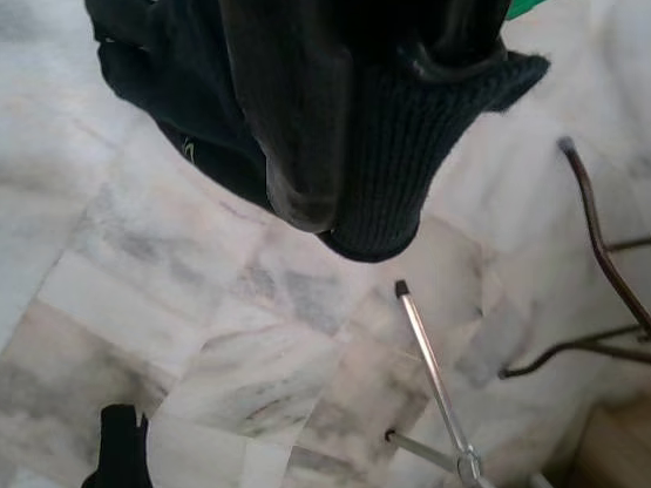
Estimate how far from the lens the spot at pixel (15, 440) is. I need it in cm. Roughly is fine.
About 87 centimetres.
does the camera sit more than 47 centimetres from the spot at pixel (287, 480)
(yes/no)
yes
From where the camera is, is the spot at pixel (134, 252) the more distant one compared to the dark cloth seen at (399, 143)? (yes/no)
yes
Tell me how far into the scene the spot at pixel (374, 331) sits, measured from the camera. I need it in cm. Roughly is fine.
Depth: 102 centimetres.
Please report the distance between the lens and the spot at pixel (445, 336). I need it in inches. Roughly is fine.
Approximately 43 inches.
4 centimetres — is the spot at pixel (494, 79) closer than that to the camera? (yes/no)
no
